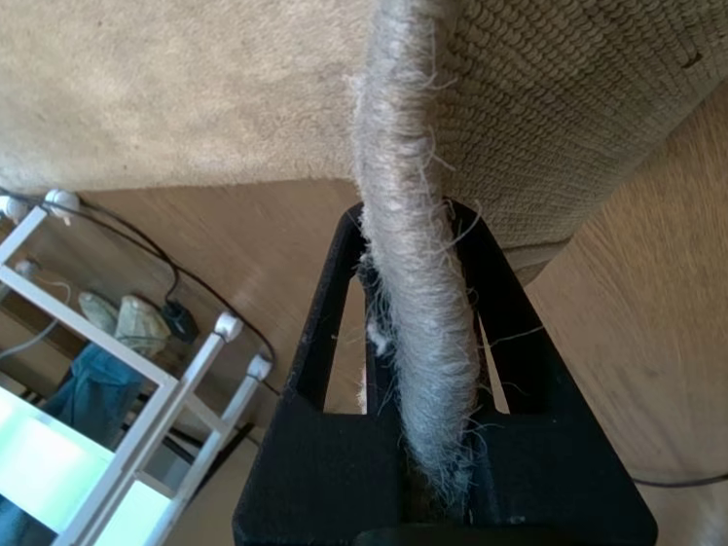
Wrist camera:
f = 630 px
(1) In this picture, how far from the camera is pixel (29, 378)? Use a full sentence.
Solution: The camera is separated from pixel (29, 378) by 83.7 inches.
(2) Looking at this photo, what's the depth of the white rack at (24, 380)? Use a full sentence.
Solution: Looking through the camera, the white rack at (24, 380) is about 83.7 inches away.
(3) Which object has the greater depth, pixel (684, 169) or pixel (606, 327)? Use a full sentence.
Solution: Comparing pixel (606, 327) and pixel (684, 169), the more distant object is pixel (606, 327).
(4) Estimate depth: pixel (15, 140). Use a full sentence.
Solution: The range from the camera to pixel (15, 140) is 36.6 inches.
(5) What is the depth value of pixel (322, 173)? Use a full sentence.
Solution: The range from the camera to pixel (322, 173) is 23.8 inches.
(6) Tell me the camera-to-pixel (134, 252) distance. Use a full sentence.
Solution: The distance from the camera to pixel (134, 252) is 44.3 inches.
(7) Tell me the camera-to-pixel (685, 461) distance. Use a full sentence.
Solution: The camera is separated from pixel (685, 461) by 29.9 inches.
